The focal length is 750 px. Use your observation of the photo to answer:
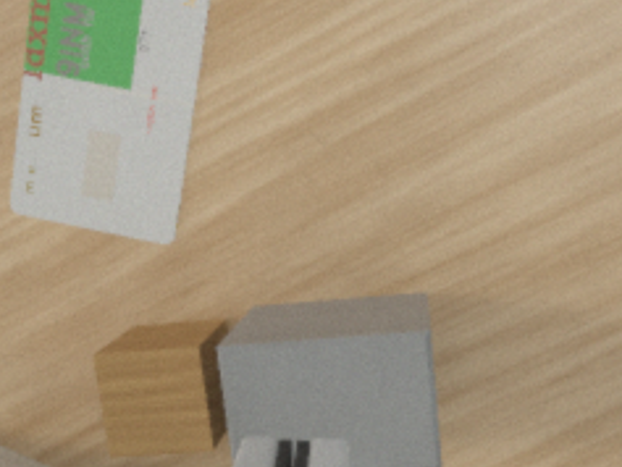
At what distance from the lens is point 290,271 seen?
233 millimetres

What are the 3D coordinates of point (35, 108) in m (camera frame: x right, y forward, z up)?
(-0.085, 0.236, 0.038)

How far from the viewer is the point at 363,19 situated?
219 mm

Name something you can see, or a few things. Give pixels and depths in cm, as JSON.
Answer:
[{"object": "cube", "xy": [164, 389], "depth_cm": 21.1}, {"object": "block", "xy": [337, 379], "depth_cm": 18.7}, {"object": "card", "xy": [108, 85], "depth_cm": 23.1}]

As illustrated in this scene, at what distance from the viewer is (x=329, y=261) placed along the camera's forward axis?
0.756 feet

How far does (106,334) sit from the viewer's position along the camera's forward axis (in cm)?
24.4

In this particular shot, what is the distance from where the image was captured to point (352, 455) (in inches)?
7.47

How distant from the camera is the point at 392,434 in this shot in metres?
0.187

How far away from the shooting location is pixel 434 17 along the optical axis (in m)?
0.216

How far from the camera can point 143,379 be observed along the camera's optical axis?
21.1 centimetres
